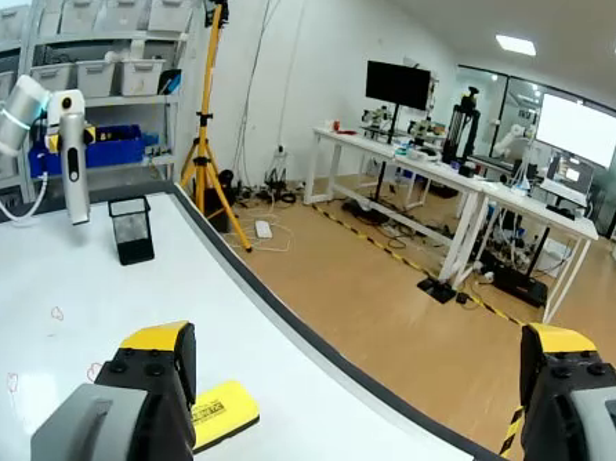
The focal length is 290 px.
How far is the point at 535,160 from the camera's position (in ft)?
6.968

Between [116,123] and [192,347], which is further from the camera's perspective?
[116,123]

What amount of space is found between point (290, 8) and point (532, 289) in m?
3.353

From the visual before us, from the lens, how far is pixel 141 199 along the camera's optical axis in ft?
1.591

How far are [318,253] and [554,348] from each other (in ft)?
6.733

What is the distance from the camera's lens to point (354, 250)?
2.183 m

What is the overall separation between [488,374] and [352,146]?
185.4 cm

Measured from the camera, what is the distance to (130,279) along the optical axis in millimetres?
426

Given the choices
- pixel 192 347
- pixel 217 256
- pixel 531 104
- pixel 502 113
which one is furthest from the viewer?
pixel 502 113

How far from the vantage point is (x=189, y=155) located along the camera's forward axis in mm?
2097

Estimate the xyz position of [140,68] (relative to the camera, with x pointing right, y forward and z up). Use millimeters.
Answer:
(-1113, 1405, 957)

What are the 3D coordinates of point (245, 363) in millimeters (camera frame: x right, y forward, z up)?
(-83, 334, -166)

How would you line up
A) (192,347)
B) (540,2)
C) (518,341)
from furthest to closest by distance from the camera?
1. (540,2)
2. (518,341)
3. (192,347)

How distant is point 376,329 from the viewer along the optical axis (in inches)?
57.91

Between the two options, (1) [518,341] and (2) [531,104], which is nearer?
(1) [518,341]

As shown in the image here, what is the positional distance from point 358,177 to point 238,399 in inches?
152.00

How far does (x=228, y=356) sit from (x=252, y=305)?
10.5 centimetres

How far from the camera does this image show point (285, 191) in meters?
3.062

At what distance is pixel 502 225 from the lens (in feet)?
8.336

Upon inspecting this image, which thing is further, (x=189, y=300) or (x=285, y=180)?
(x=285, y=180)

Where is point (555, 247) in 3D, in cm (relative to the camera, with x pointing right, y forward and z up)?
(234.9, 205.3, -23.7)

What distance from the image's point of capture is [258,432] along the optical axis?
9.87 inches

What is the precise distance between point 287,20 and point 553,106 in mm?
2501
